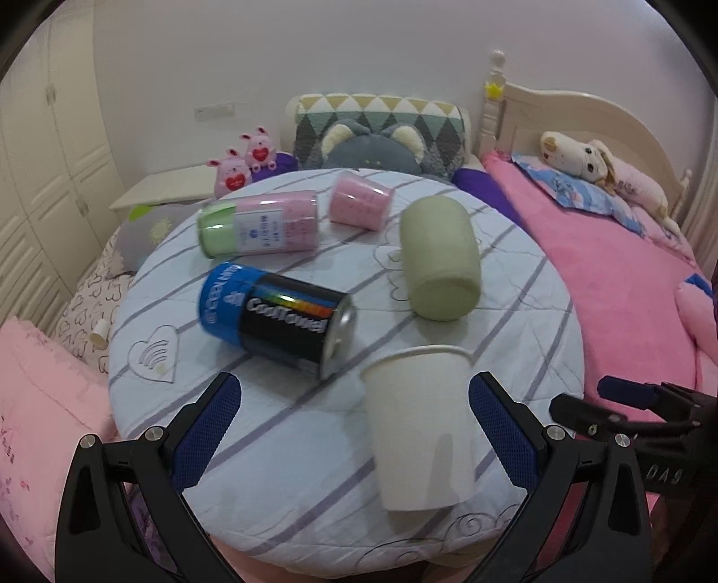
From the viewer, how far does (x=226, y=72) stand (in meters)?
0.877

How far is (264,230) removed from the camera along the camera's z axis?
0.266m

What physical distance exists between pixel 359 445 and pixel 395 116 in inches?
41.73

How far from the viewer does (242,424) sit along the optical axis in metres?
0.171

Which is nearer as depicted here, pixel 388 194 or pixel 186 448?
pixel 186 448

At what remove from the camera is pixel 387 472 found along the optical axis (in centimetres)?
12.4

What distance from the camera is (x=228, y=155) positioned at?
2.107 feet

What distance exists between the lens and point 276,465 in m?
0.153

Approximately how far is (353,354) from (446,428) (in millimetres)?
108

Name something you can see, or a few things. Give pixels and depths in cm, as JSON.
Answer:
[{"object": "pink-and-green canister", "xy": [258, 229], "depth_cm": 26.4}, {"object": "round quilted counter", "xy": [530, 314], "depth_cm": 24.1}, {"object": "green roll", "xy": [438, 258], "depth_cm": 21.0}, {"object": "CoolTowel can", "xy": [278, 321], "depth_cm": 17.2}, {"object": "white paper cup", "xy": [420, 431], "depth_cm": 12.4}]

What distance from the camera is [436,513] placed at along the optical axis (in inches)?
5.13

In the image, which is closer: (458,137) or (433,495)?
(433,495)

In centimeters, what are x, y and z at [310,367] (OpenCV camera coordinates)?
(-2.8, 4.7, 17.5)

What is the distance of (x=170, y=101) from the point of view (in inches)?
37.71

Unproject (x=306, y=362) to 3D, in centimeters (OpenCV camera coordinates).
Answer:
(-3.0, 4.3, 17.3)

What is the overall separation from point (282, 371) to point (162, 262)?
9.25 inches

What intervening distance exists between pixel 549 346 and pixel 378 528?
0.216m
